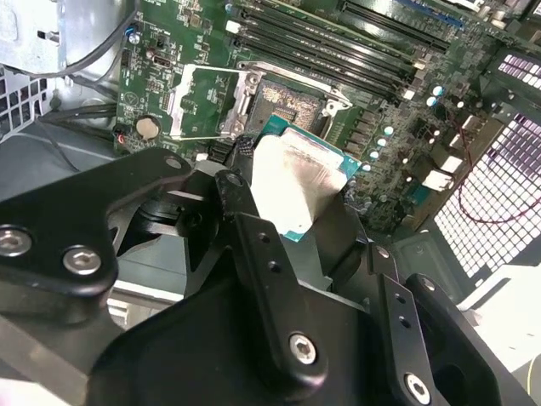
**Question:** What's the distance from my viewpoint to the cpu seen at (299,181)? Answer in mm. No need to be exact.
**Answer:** about 147 mm

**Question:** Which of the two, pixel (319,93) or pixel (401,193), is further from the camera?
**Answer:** pixel (401,193)

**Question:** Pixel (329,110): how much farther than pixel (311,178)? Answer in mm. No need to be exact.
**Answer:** about 144 mm

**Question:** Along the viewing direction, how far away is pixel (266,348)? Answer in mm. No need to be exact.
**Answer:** about 61 mm

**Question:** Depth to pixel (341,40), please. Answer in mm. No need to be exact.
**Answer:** about 262 mm

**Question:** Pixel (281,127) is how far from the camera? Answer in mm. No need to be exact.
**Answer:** about 136 mm

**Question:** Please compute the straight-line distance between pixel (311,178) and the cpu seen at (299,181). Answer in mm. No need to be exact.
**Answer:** about 5 mm

